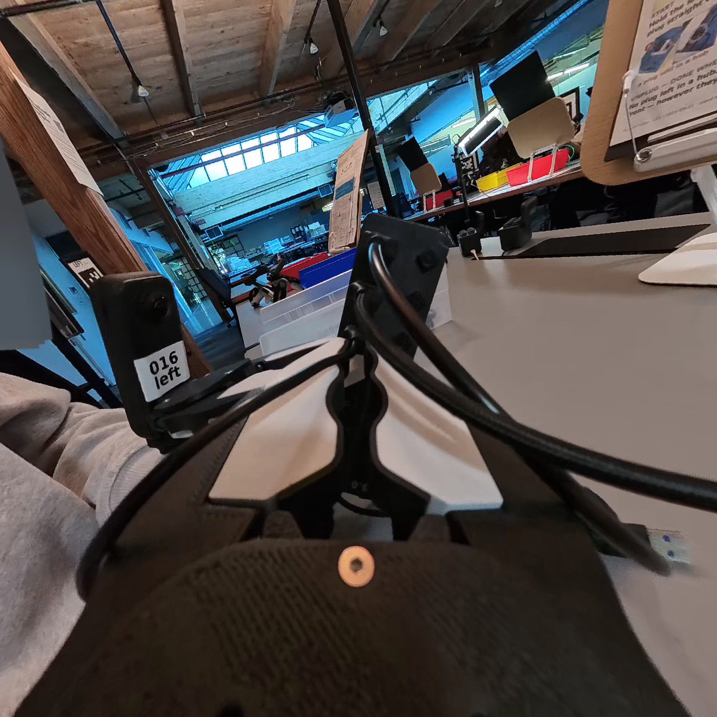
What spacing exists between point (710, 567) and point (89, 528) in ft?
1.232

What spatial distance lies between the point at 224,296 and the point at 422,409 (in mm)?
2504

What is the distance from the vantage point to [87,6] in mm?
2818

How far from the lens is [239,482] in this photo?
68mm

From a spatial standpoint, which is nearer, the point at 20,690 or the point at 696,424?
the point at 20,690

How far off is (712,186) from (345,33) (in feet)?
5.666

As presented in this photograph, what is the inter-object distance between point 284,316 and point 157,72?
18.287 feet

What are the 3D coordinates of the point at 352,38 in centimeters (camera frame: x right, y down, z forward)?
(-8.6, -475.5, 447.2)

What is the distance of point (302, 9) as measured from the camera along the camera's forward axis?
3.894m

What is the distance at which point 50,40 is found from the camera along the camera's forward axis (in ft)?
9.115

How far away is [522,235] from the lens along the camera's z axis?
665 millimetres

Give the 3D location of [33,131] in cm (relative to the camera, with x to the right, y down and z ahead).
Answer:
(-140.2, -98.1, 129.9)

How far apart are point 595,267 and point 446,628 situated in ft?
1.843

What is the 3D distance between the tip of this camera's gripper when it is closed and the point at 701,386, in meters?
0.257

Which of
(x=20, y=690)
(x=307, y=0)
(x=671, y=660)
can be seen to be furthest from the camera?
(x=307, y=0)

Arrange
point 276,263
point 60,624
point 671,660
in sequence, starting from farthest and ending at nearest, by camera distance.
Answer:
point 276,263 → point 60,624 → point 671,660

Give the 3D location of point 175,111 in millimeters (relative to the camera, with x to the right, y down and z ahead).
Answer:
(-3001, -4056, 4939)

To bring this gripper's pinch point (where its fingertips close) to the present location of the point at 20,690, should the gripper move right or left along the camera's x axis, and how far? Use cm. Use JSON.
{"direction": "left", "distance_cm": 16.6}

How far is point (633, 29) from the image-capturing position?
30.4cm

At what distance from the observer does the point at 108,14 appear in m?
2.973

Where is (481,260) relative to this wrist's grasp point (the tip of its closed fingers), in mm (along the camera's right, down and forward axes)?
(288, -221, 555)

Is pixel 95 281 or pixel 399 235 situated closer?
pixel 399 235

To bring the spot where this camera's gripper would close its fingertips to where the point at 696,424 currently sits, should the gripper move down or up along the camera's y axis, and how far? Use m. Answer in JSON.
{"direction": "down", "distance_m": 0.049}

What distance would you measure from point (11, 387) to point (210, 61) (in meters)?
5.934

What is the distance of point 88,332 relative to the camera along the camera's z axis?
4.511 metres

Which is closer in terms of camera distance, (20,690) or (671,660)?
(671,660)

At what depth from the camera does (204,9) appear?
332.2 cm
